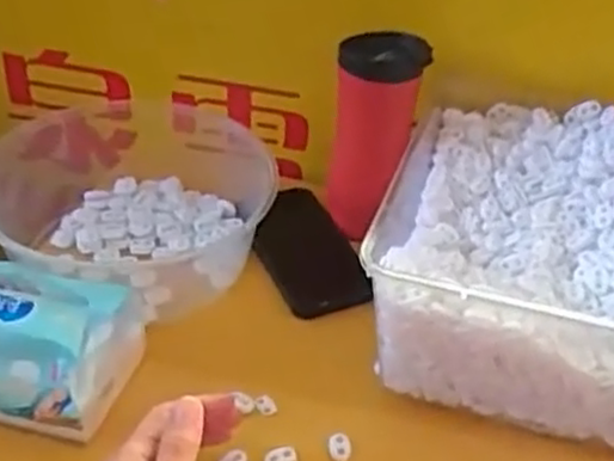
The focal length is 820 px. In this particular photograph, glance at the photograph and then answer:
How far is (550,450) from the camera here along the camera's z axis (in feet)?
1.898

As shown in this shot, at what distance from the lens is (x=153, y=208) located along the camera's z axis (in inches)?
30.58

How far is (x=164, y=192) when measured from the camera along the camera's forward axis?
785 mm

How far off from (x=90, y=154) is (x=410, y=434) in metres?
0.495

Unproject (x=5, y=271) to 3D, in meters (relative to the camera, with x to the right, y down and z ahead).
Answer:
(-0.218, 0.029, 0.628)

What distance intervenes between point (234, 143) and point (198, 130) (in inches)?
1.52

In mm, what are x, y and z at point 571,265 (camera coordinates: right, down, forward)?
(207, 28, 626)

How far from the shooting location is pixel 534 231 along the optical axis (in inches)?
25.69

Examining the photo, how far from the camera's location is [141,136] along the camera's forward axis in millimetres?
875

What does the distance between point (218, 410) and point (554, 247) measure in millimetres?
288

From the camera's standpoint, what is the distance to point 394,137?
0.738 m

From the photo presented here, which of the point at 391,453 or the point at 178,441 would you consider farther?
the point at 391,453

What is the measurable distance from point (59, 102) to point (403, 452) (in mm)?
521

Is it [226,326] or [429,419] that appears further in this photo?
[226,326]

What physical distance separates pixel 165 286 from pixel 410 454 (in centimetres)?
25.1

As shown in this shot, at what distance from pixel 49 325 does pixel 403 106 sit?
1.081 feet

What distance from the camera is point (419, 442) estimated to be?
1.958 ft

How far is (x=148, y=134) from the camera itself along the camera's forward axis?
86.8 cm

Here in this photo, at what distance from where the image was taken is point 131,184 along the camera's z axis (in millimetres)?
795

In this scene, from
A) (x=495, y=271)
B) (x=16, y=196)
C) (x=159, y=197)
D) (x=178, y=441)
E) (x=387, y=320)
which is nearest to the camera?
(x=178, y=441)

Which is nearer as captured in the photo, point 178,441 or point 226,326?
point 178,441

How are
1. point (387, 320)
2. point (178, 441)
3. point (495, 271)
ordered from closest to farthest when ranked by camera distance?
point (178, 441), point (387, 320), point (495, 271)

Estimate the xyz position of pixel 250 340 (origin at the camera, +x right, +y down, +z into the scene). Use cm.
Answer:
(-4.4, 8.8, 66.5)
